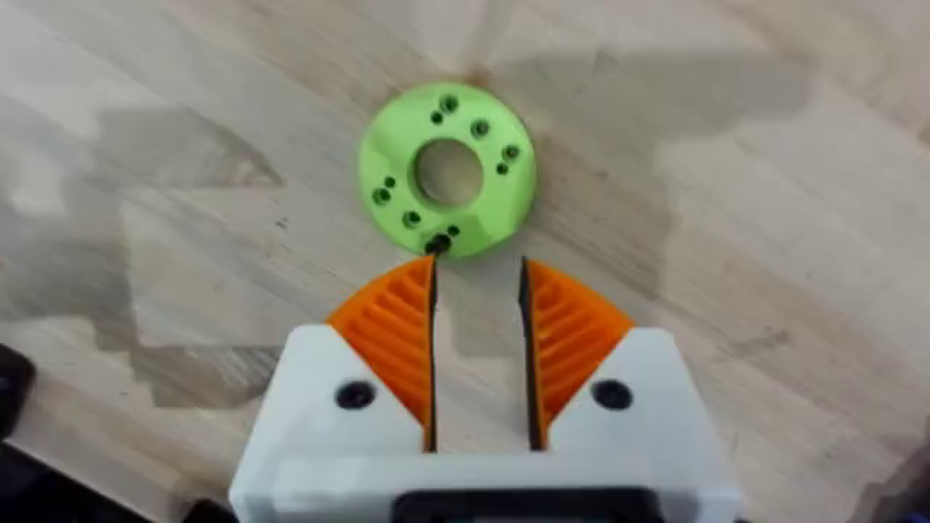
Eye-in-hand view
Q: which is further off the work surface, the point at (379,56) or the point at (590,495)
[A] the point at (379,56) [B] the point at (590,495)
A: B
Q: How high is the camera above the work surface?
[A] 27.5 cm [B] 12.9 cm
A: A
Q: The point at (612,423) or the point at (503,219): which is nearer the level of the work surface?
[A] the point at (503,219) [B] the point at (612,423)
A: A
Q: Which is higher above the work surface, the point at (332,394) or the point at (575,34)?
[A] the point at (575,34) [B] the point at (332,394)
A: B
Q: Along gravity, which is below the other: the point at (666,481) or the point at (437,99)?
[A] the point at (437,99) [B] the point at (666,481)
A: A
